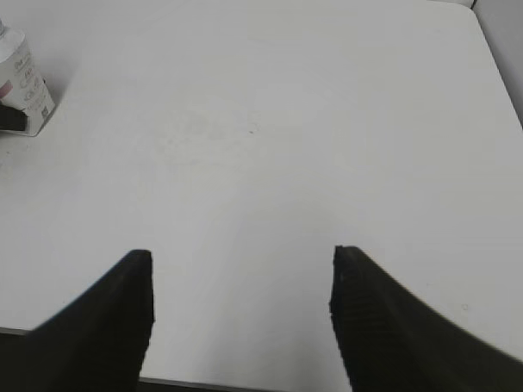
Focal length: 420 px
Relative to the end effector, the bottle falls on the left.
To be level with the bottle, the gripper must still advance 310 millimeters.
